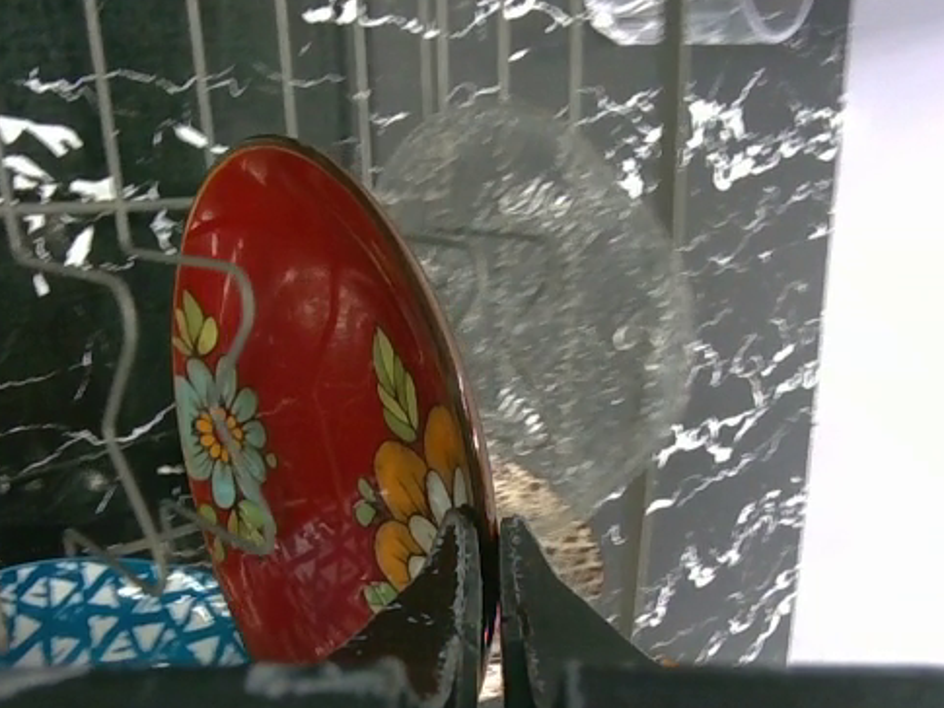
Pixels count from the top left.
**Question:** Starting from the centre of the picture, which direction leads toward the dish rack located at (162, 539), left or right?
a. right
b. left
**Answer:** b

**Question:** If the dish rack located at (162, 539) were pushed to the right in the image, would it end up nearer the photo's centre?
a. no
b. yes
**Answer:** b

